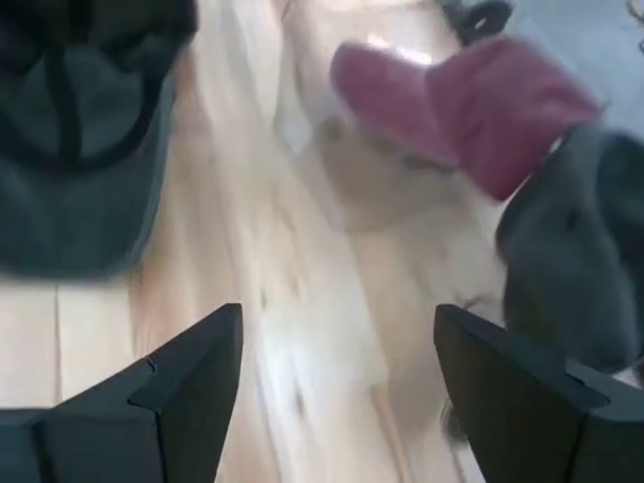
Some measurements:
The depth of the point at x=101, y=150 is 12.4 in.
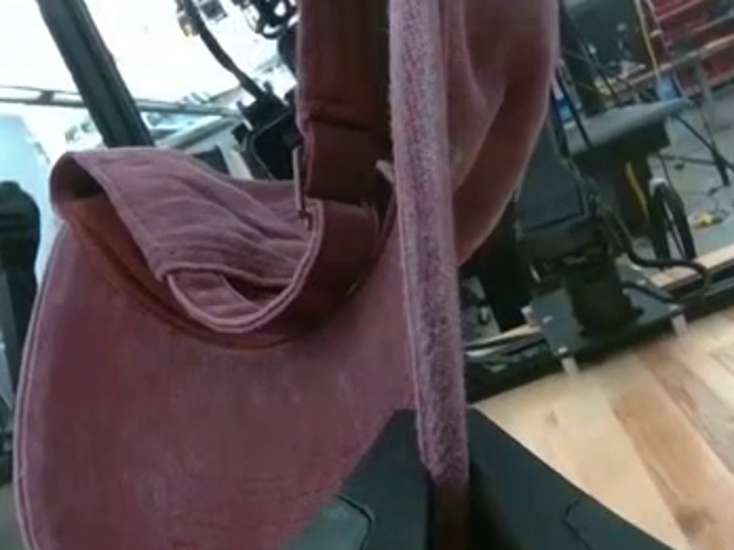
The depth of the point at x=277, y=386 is 6.2 in.
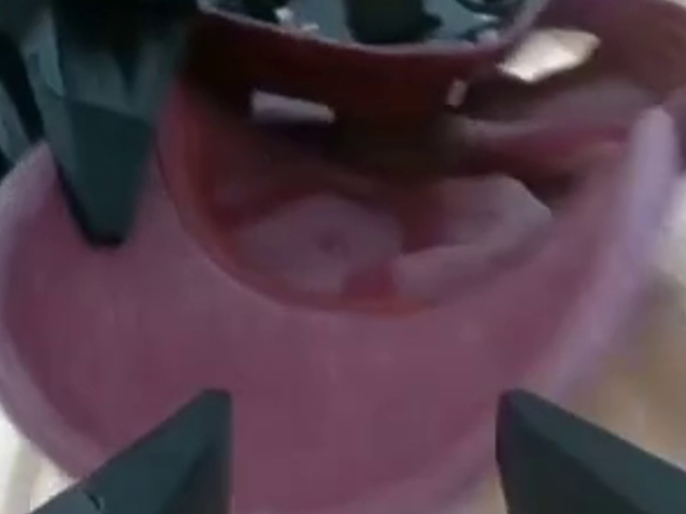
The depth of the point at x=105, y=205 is 7.5 in.
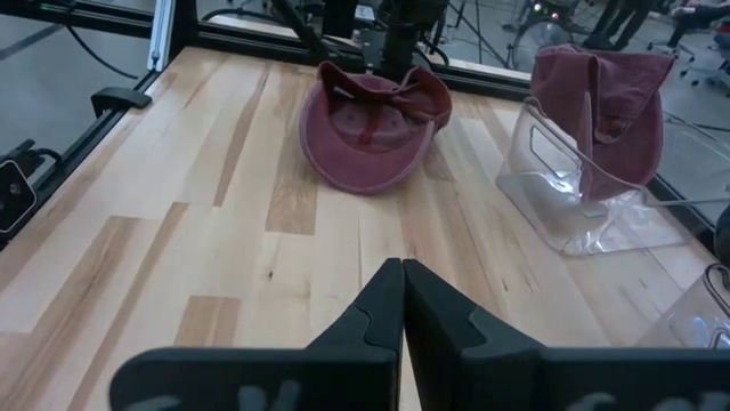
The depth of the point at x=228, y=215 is 13.6 in.
